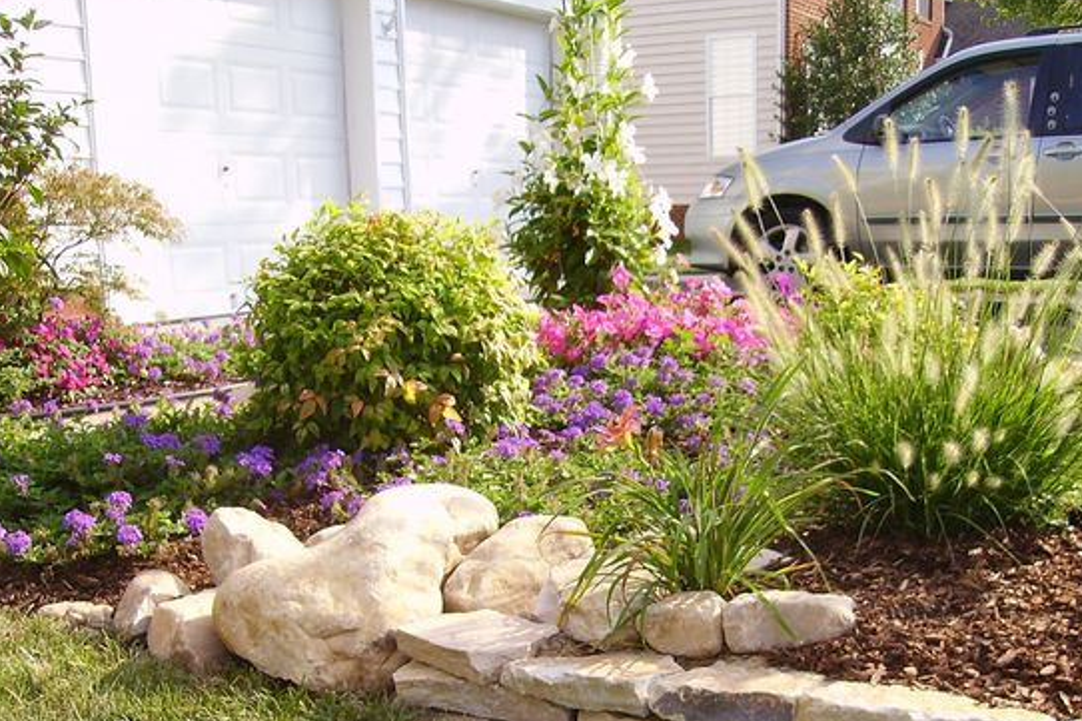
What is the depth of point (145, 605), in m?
4.066
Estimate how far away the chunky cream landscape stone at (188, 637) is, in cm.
376.0
